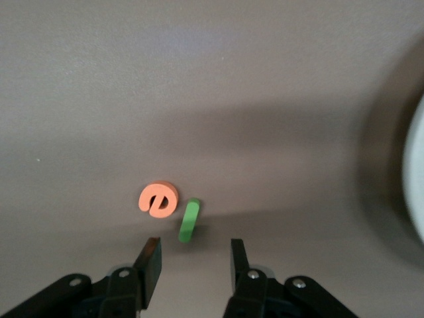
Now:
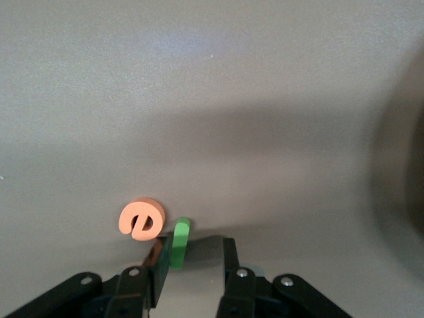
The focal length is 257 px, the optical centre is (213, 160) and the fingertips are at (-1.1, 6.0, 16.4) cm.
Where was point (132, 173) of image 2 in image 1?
[150, 158]
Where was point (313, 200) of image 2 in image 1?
[308, 189]
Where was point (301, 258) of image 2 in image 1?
[298, 242]
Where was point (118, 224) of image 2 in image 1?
[138, 202]
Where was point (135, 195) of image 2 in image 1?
[153, 177]
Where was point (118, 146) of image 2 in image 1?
[139, 134]
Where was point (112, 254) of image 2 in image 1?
[129, 230]
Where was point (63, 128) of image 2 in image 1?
[92, 118]
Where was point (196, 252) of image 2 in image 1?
[204, 229]
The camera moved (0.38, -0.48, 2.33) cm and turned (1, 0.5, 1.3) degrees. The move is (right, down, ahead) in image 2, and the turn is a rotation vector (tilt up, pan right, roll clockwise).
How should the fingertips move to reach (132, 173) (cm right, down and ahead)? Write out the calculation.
In image 1: (150, 158)
Lens distortion: small
With the camera's turn undone = (150, 158) rotated by (-1, -0.5, -1.3) degrees = (148, 164)
Disparity in x = 148 - 132 = 16 px
Pixels from centre = 148 - 213 = -65 px
Depth = (focal length × move right - pixels from centre × move ahead) / disparity = (257 × 0.38 - (-65) × 2.33) / 16 = (97.66 - (-151.45)) / 16 = 249.11 / 16 = 15.6 cm
Right of the camera = (x - centre x) × depth / focal length = (132 - 213) × 15.6 / 257 = -4.9 cm
Down from the camera = (y - centre y) × depth / focal length = (173 - 160) × 15.6 / 257 = 0.8 cm
From the fingertips = (right, down, depth) - fingertips = (-4.9, 0.8, 15.6) - (-1.1, 6.0, 16.4) = (-3.8, -5.2, -0.8) cm
Would the fingertips close on that exact spot? no
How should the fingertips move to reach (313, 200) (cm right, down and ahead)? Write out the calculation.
In image 1: (308, 189)
Lens distortion: small, but the shift is too small to rely on once the turn is undone
Depth by eye ≈ 15.6 cm
Right of the camera = (x - centre x) × depth / focal length = (313 - 213) × 15.6 / 257 = 6.1 cm
Down from the camera = (y - centre y) × depth / focal length = (200 - 160) × 15.6 / 257 = 2.4 cm
From the fingertips = (right, down, depth) - fingertips = (6.1, 2.4, 15.6) - (-1.1, 6.0, 16.4) = (7.2, -3.6, -0.8) cm
Would the fingertips close on that exact spot? no
